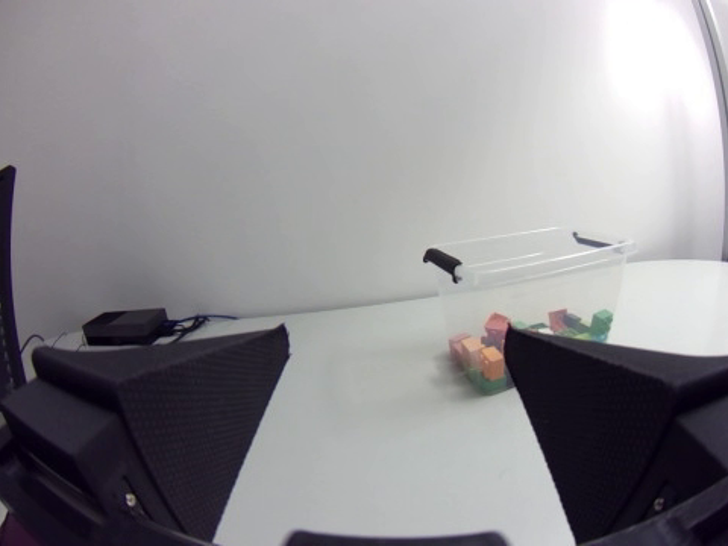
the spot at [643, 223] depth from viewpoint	80cm
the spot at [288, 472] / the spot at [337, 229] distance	57cm
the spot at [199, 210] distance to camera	78cm
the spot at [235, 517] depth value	26cm
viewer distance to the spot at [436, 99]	72cm
